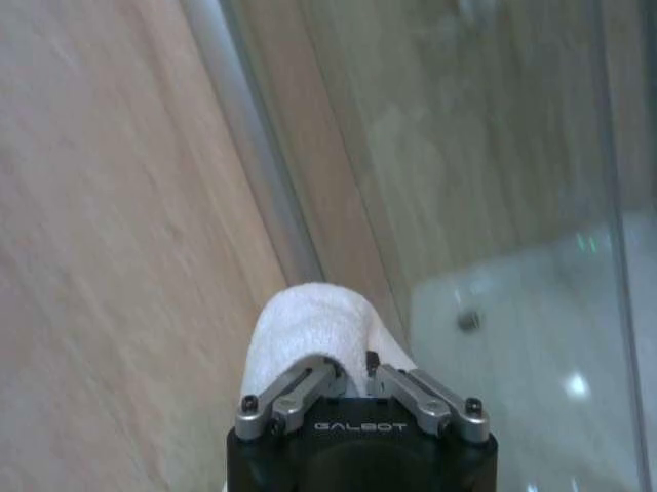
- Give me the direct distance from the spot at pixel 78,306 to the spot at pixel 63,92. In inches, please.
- 4.2 in
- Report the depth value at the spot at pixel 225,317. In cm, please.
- About 30.6 cm.
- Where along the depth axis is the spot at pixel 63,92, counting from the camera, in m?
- I'd estimate 0.214 m.
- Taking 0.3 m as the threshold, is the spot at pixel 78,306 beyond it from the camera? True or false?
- False.
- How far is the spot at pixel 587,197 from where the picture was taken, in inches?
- Its depth is about 13.9 in.
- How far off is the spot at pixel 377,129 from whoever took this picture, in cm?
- Its depth is about 39.0 cm.
